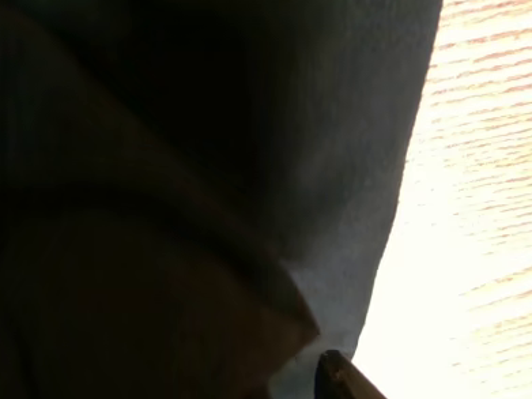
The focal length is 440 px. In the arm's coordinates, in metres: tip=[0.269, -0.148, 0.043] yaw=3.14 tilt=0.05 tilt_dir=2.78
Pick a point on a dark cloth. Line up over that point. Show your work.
Dark cloth: at (113, 132)
Spot straight below the gripper: (245, 279)
Gap right in the picture ≈ -0.034 m
Gap up in the picture ≈ 0.039 m
Picture right, in the arm's axes = (cos(yaw), sin(yaw)) = (cos(3.14), sin(3.14)) = (-1.000, 0.002)
Picture up, in the arm's axes = (-sin(yaw), cos(yaw)) = (-0.002, -1.000)
Move = gap right · picture right + gap up · picture up = -0.034 · (-1.000, 0.002) + 0.039 · (-0.002, -1.000) = (0.034, -0.039) m
Goal = tip + move = (0.269, -0.148) + (0.034, -0.039) = (0.303, -0.187) m
Distance to move = √(0.034² + (-0.039)²) = 0.052 m
Lined up before moving (within 0.02 m)? 0.052 ≥ 0.02, so no
